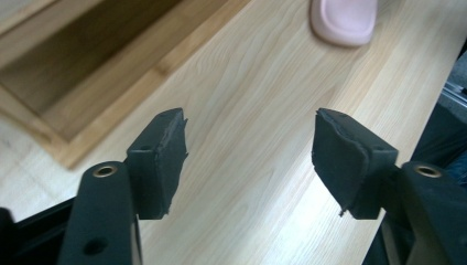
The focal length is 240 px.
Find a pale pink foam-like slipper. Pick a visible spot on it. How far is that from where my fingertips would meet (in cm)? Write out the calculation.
Where the fingertips would meet: at (244, 122), depth ≈ 10.8 cm
Pale pink foam-like slipper: at (343, 18), depth ≈ 32.8 cm
Forward = object depth - fingertip depth = 32.8 - 10.8 = 22.0 cm
Right of the fingertips ≈ 14.7 cm
Down from the fingertips ≈ -15.3 cm
Straight-line distance = √(forward² + right² + down²) = √(22.0² + 14.7² + (-15.3)²) = 30.6 cm
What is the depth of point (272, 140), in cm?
28.3
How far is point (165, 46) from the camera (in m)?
0.320
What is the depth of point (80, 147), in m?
0.258
